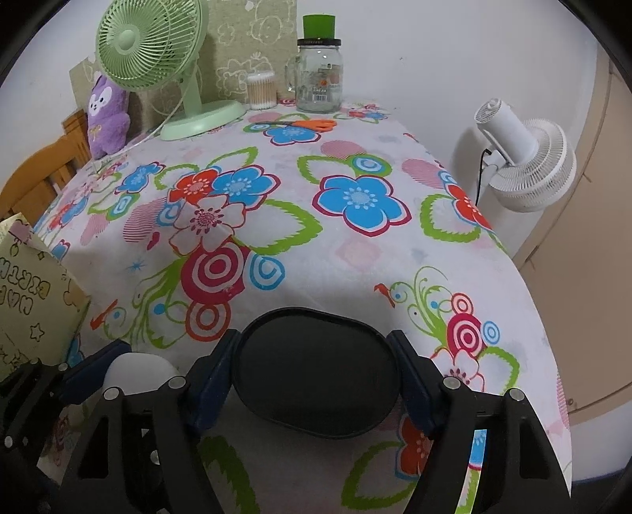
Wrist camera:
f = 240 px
Say which is nearer to the lens: pixel (416,333) or the black oval case at (316,380). Answer in a sentence.
It's the black oval case at (316,380).
How do pixel (166,297) and pixel (388,405) compare, which is closer to the camera? Tell me briefly.
Pixel (388,405), it seems.
Which is the more faraway one, pixel (361,141) or pixel (195,408)? Answer in a sentence.
It would be pixel (361,141).
Does pixel (339,442) or pixel (218,163) sit farther from the camera? Answer in a sentence.
Pixel (218,163) lies farther out.
Kindly provide the distance between pixel (195,408) and the black oval case at (316,380). Report lengths in inches. Tell me briefly.
Roughly 2.0 inches in a straight line.
Pixel (416,333) to pixel (388,405), how far, in inches? Tell me briefly.
Estimated: 2.1 inches.
